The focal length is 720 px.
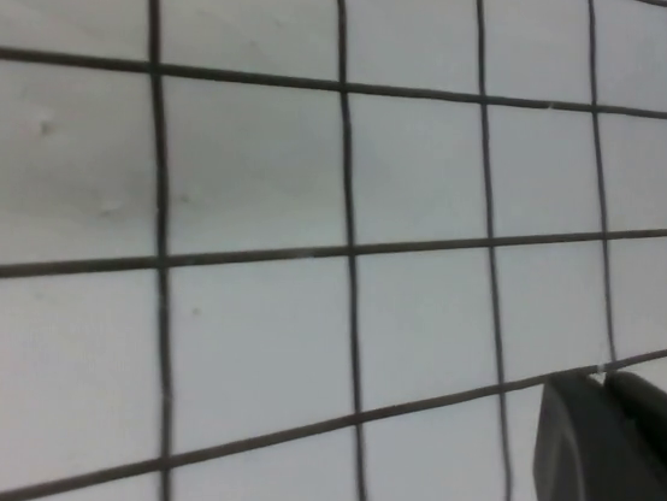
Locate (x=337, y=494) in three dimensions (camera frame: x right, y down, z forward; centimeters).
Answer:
(0.1, 8.2, 24.6)

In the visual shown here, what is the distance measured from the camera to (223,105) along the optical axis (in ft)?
0.756

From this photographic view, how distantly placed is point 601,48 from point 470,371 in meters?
0.173

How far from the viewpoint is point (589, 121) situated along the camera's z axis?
341mm

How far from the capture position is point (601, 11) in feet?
1.162

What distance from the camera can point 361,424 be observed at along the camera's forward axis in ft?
0.842

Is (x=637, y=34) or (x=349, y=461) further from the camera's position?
(x=637, y=34)

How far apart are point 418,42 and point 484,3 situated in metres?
0.045

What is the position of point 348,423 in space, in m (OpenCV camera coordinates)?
(0.005, 0.060, 0.253)

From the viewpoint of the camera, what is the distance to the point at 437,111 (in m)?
0.286

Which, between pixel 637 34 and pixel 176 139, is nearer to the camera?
pixel 176 139

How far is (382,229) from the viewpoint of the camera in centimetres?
26.7

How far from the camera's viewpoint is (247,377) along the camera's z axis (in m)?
0.229

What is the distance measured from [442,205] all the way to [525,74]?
78mm

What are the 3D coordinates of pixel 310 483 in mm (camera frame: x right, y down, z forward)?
(-8, 77, 240)

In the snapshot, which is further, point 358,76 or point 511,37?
point 511,37

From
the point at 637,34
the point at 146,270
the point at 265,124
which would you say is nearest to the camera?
the point at 146,270

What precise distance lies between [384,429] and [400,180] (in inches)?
3.60

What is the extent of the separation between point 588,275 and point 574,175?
46 mm

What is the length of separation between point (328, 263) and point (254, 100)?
60mm

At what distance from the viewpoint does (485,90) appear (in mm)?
302

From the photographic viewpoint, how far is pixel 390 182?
0.270m

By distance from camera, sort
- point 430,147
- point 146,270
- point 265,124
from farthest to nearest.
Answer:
point 430,147 > point 265,124 > point 146,270
